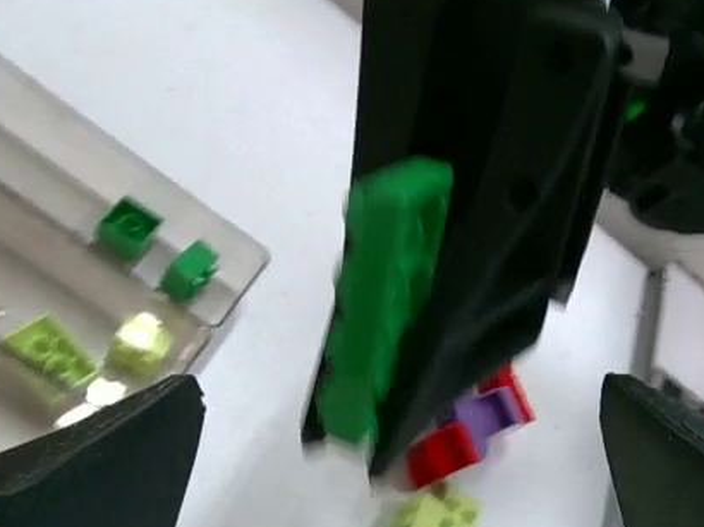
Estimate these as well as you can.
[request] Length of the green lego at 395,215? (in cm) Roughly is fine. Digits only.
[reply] 7
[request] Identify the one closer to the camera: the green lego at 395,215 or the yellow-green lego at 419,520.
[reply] green lego
